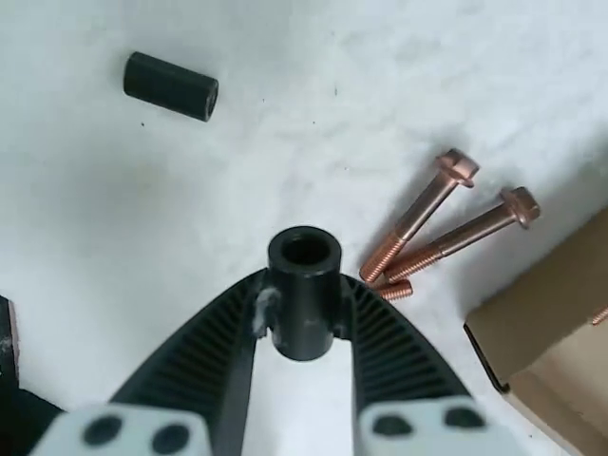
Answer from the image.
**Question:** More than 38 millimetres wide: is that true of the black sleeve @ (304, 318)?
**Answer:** nope

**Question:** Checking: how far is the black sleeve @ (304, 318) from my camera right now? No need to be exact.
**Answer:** roughly 118 millimetres

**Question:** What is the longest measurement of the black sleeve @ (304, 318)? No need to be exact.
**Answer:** roughly 40 millimetres

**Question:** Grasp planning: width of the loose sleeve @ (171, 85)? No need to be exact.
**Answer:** roughly 18 millimetres

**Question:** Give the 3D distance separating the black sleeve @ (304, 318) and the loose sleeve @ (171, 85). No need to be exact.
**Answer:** roughly 112 millimetres

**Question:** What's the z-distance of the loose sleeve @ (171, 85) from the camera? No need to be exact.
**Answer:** roughly 172 millimetres

